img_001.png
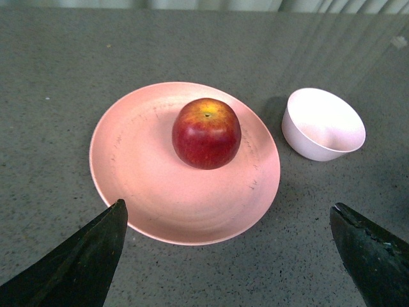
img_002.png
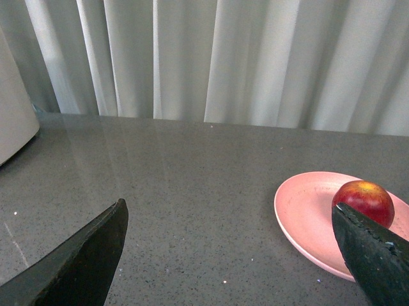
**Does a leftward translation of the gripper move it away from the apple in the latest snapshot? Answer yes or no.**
yes

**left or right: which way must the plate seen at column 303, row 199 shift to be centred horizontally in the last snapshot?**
left

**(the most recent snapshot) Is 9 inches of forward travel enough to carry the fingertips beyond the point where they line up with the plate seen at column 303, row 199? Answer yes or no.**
no

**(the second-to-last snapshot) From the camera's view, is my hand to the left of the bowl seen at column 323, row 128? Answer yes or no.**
yes

